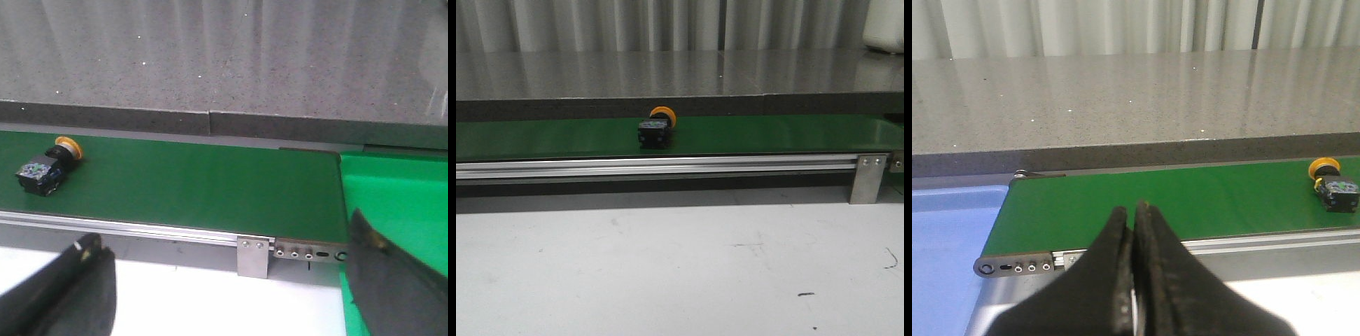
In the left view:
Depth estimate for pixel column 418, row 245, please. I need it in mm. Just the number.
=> 461
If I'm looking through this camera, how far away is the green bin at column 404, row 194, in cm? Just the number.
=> 53
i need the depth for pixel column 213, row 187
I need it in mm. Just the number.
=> 444
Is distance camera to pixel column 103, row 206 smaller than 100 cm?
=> yes
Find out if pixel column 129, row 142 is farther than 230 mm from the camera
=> yes
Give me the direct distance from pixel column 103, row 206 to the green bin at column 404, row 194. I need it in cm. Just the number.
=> 40
